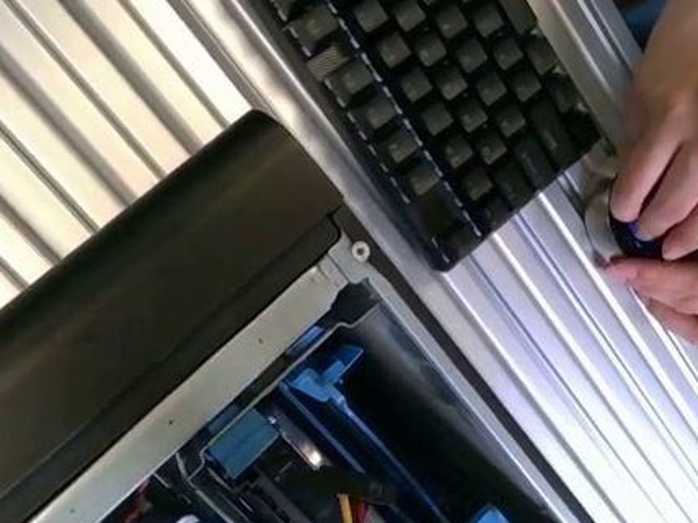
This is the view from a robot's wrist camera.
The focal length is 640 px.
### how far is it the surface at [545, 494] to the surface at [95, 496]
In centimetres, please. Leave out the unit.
12.2

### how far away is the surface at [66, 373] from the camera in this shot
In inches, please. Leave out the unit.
5.5

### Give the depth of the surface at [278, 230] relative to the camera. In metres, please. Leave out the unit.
0.154

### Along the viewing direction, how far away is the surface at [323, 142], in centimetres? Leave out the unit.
34.0

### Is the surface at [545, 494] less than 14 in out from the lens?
yes

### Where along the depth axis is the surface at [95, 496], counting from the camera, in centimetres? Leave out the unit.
14.0

